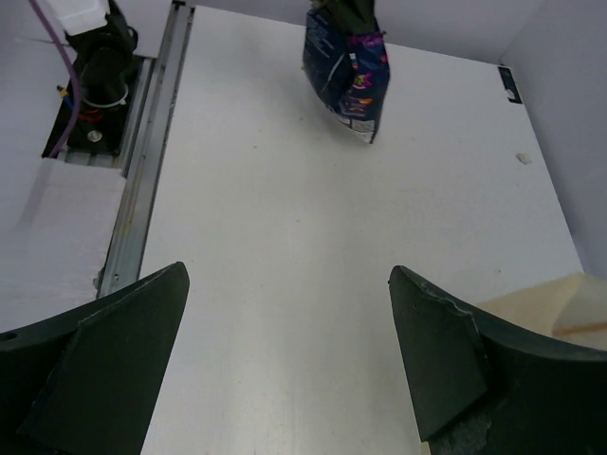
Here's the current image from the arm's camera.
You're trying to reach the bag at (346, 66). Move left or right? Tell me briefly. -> For alignment with the bag at (346, 66), the direction of travel is right.
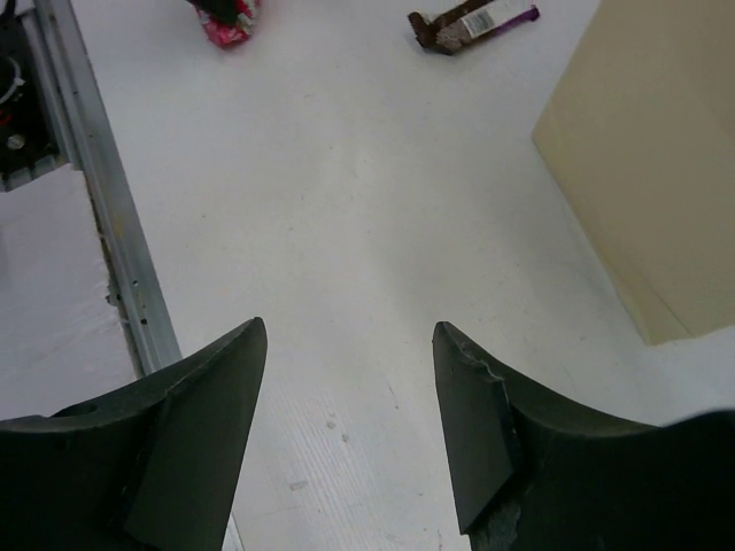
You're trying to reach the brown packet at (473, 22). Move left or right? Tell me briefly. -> For alignment with the brown packet at (473, 22), the direction of travel is right.
